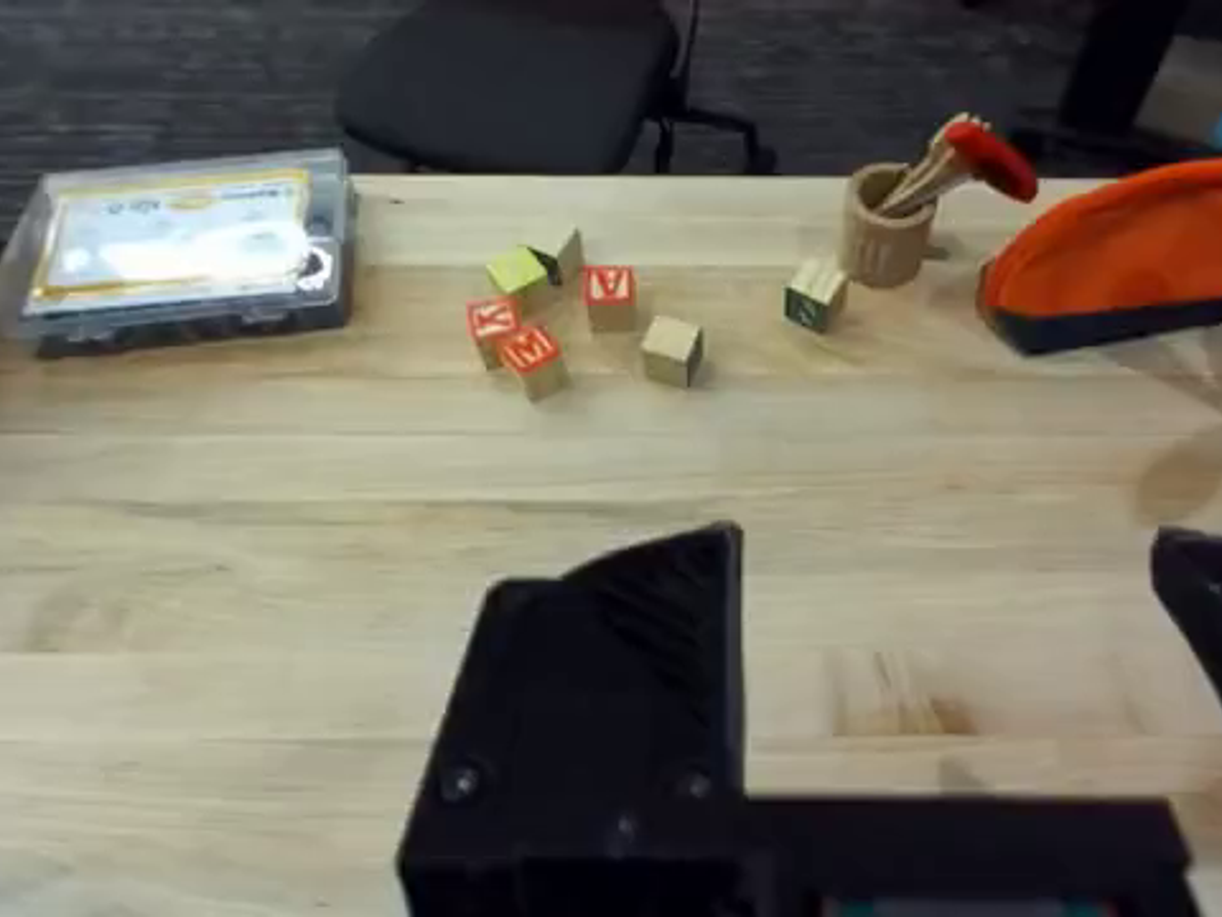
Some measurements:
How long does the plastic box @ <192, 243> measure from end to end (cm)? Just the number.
23
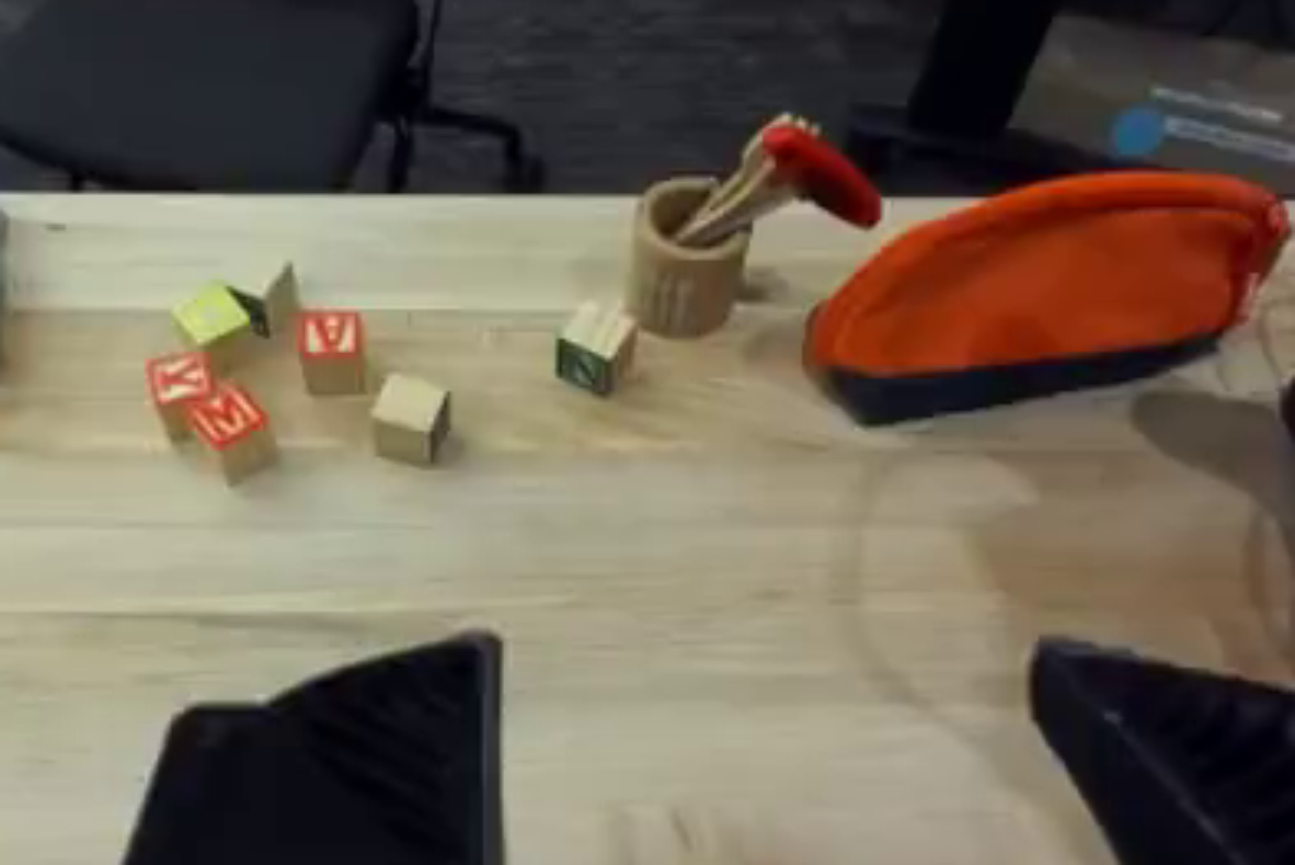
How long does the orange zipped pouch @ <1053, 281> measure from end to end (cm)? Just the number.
23
